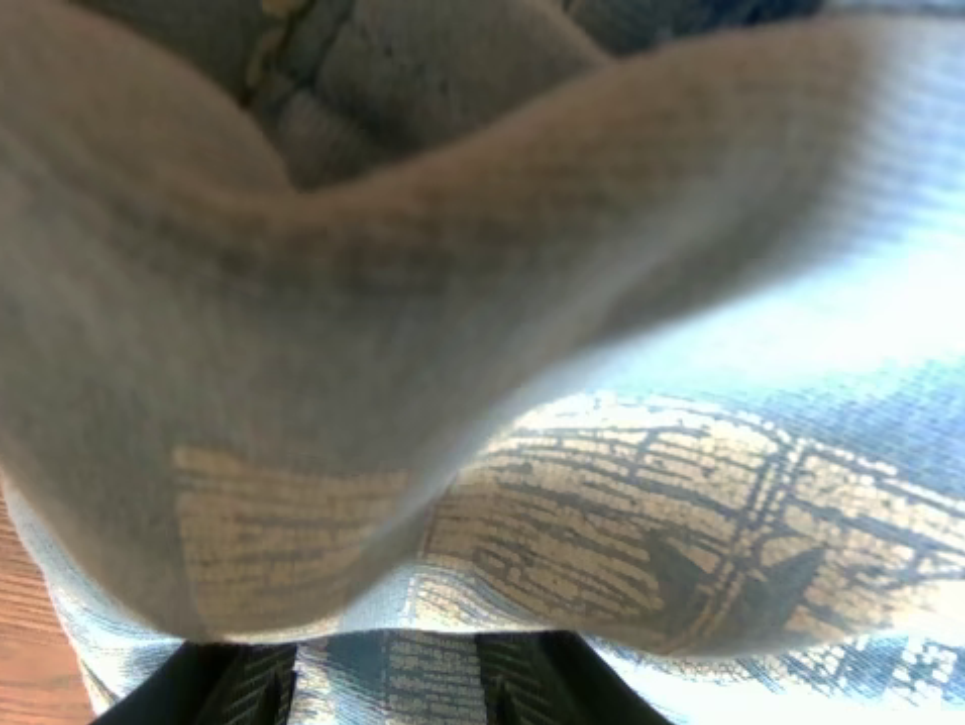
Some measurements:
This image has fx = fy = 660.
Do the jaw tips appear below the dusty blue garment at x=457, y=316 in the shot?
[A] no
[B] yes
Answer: B
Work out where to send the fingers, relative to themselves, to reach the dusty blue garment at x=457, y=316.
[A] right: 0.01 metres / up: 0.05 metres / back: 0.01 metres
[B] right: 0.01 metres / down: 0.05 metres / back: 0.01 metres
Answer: A
